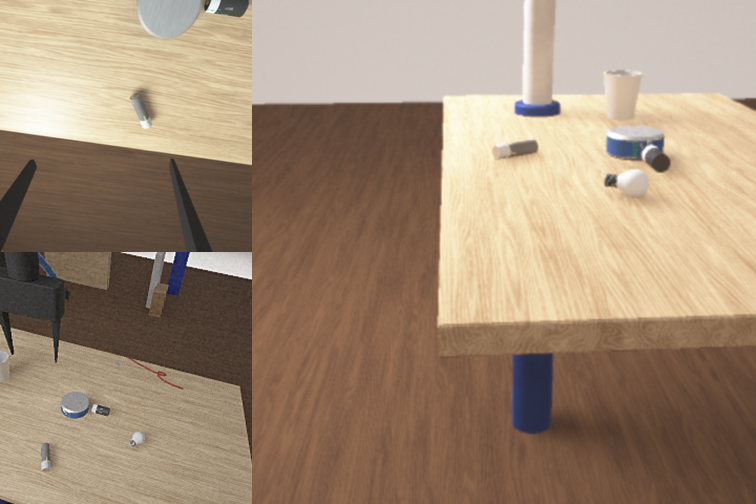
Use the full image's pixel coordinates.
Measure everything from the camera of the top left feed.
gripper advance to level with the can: 203 millimeters
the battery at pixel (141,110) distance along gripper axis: 216 millimeters
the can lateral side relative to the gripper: right
